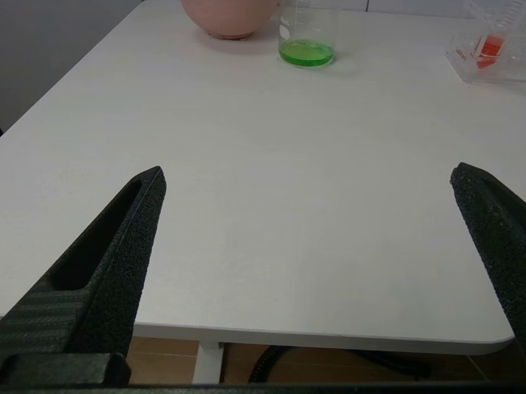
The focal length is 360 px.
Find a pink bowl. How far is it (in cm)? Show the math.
Position in the image: (231, 13)
Edges: (187, 14), (272, 14)
Apparent span = 272 - 187 = 85 px
Physical span ~ 11.7 cm
Distance from the camera = focal length * physical span / apparent span = 360 * 11.7 / 85 = 49.6 cm
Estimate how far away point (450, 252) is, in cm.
26.6
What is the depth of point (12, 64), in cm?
76.6
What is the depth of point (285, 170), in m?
0.323
